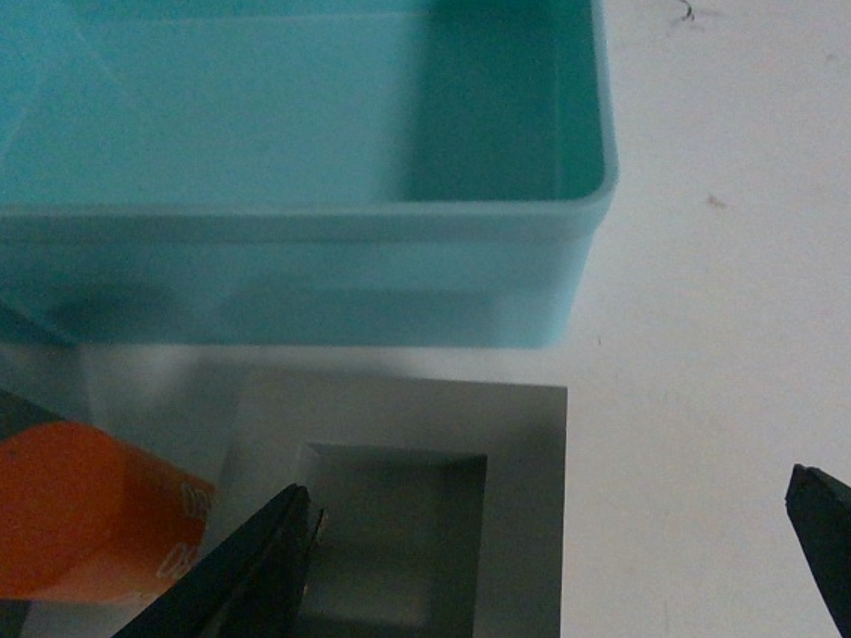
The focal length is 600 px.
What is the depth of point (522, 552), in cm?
13.5
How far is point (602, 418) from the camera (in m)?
0.241
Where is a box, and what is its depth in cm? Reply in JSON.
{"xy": [286, 167], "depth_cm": 30.3}
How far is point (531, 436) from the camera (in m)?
0.149
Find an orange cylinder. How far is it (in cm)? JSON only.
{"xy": [100, 518], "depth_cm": 15.4}
